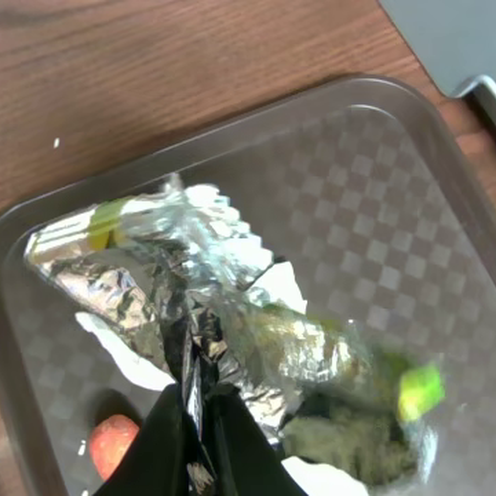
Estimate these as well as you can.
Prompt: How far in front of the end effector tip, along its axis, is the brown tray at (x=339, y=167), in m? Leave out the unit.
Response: 0.204

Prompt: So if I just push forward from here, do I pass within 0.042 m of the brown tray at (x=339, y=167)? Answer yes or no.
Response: no

